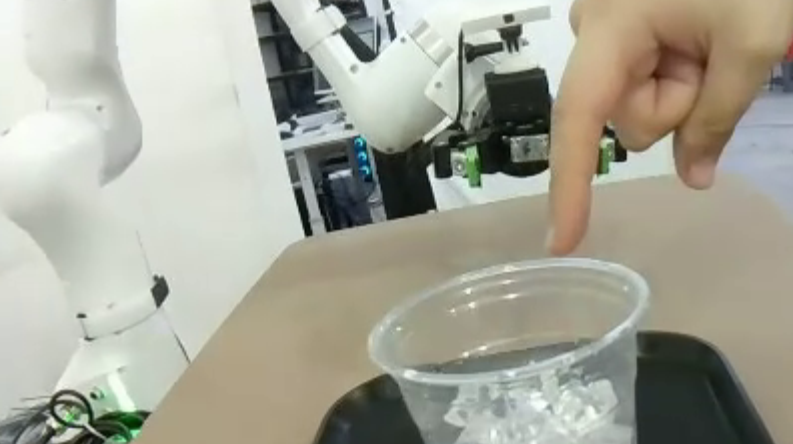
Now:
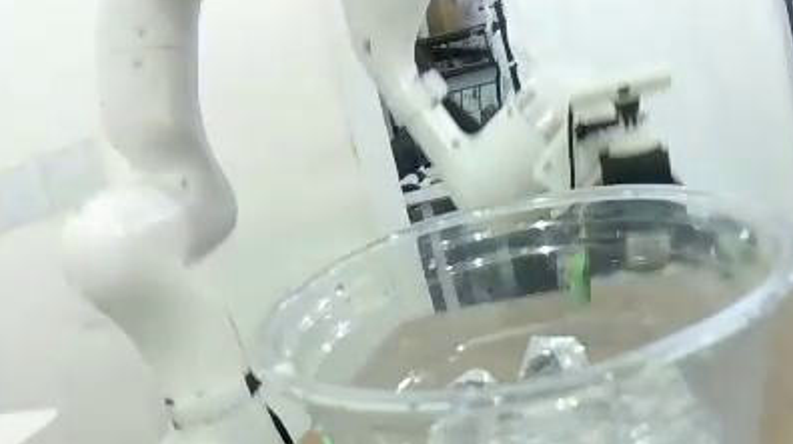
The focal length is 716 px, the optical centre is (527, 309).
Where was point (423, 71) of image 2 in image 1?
[324, 5]
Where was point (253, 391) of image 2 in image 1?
[159, 302]
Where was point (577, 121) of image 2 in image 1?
[467, 46]
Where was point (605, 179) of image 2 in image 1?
[489, 98]
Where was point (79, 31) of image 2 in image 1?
out of view
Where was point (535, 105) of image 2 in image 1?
[427, 34]
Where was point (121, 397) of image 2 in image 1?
[8, 347]
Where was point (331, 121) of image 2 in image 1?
[217, 64]
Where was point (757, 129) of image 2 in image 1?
hidden
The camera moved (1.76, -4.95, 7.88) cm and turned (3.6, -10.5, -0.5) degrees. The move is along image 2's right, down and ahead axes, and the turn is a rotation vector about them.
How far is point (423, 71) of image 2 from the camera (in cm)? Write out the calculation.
In image 1: (324, 5)
Lens distortion: too large to triangulate
Estimated depth ≈ 64.7 cm
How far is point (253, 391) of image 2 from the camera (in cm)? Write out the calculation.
In image 1: (159, 302)
Lens distortion: too large to triangulate
Estimated depth ≈ 75.5 cm
